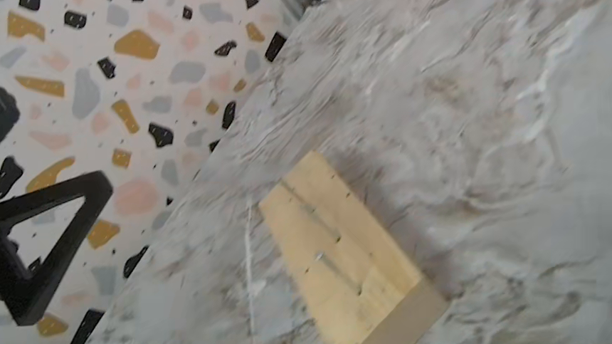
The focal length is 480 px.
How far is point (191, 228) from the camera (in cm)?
60.7
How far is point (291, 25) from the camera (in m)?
0.88
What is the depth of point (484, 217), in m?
0.36
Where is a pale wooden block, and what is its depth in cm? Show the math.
Position in the image: (350, 266)
Edges: (303, 301), (387, 230)
Span in pixels = √((387 − 303)² + (301 − 230)²) = 110 px
Actual span ≈ 8.1 cm
Distance from the camera = focal length × actual span / span in pixels = 480 × 8.1 / 110 = 35.3 cm
